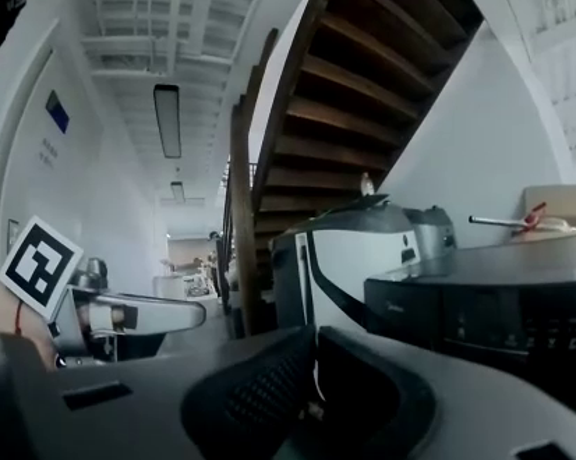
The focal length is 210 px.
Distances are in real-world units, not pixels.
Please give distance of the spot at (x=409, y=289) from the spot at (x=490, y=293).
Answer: Straight line: 14.7 centimetres.
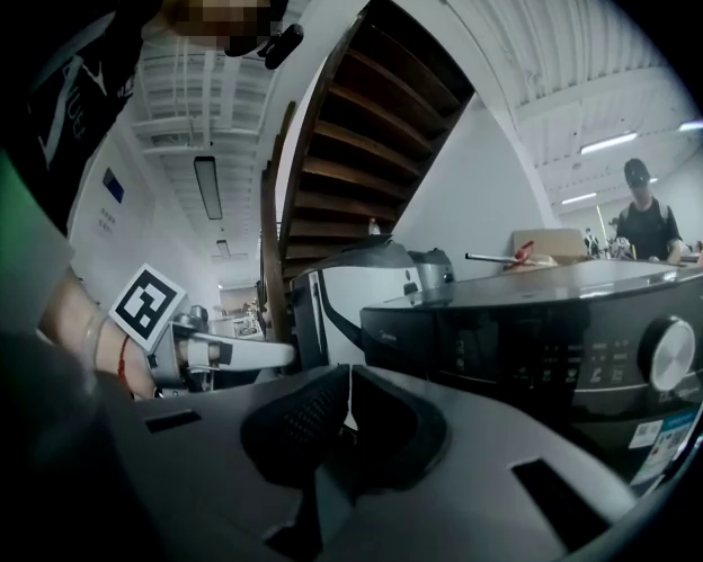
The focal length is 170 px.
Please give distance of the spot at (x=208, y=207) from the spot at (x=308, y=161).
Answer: Straight line: 167.8 centimetres.
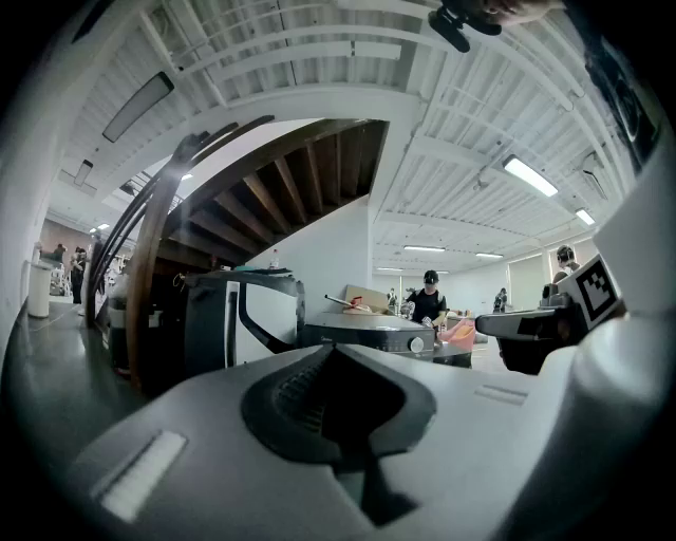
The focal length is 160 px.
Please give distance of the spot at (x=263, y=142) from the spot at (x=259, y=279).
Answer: Straight line: 109.8 centimetres.
